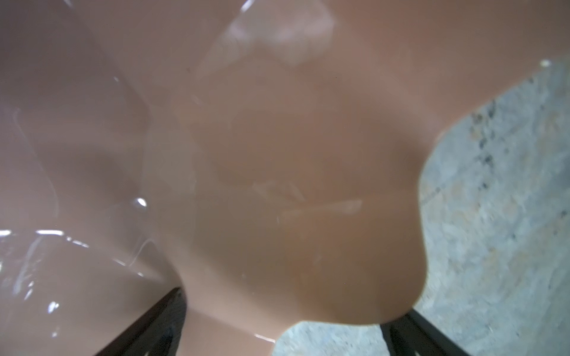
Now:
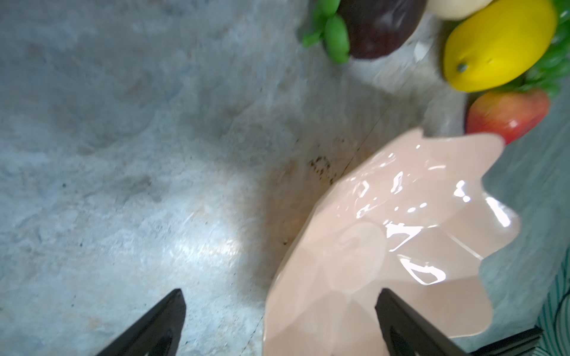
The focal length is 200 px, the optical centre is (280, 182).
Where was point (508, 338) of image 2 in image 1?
out of view
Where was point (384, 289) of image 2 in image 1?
moved
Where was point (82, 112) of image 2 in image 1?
out of view
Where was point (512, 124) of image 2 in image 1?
out of view
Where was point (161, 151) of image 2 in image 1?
out of view
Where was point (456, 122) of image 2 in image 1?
out of view
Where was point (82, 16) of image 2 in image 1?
out of view
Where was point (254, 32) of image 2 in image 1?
out of view
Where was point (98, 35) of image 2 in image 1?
out of view
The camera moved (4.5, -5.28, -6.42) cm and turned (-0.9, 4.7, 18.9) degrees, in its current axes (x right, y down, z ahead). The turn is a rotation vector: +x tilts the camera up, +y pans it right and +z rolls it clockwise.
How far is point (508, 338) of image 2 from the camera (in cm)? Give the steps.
In image 1: out of view, so can't triangulate
Depth by eye ≈ 42.5 cm
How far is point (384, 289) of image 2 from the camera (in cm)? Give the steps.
In image 1: it moved, so can't triangulate
Depth by eye ≈ 9.3 cm
